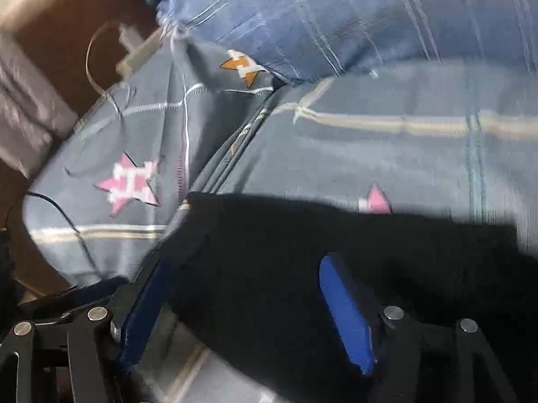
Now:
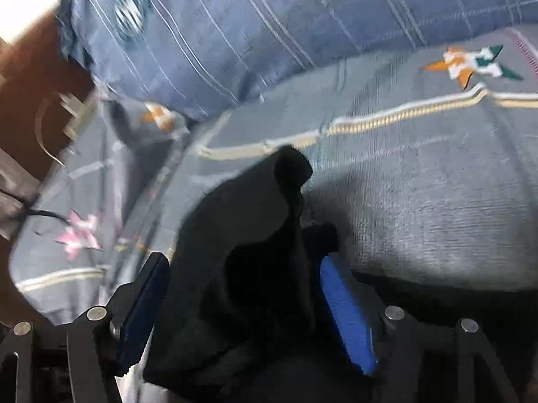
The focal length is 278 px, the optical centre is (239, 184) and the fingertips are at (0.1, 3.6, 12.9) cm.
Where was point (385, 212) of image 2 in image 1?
out of view
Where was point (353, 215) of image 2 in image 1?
[517, 206]
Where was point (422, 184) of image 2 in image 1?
out of view
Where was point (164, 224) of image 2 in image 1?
[252, 186]
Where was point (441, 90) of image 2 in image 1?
out of view
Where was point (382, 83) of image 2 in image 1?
[515, 92]
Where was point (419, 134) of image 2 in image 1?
out of view
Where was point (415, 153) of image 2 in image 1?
out of view
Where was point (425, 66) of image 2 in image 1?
out of view
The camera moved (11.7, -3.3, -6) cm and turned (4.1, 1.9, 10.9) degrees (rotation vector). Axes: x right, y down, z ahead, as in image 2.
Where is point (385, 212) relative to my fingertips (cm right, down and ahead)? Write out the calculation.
In image 1: out of view, so can't triangulate
Estimated depth ~ 16.6 cm
Right of the camera ~ 9.7 cm
Down from the camera ~ 1.8 cm
Offset = (right, down, depth) - fingertips = (9.7, 1.8, 16.6) - (0.1, 3.6, 12.9) = (9.6, -1.8, 3.7) cm
Between the fingers? no
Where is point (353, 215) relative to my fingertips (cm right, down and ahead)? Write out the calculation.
In image 1: (517, 206)
Lens distortion: too large to triangulate
Estimated depth ~ 18.3 cm
Right of the camera ~ 8.0 cm
Down from the camera ~ 2.2 cm
Offset = (right, down, depth) - fingertips = (8.0, 2.2, 18.3) - (0.1, 3.6, 12.9) = (7.9, -1.4, 5.4) cm
Between the fingers? no
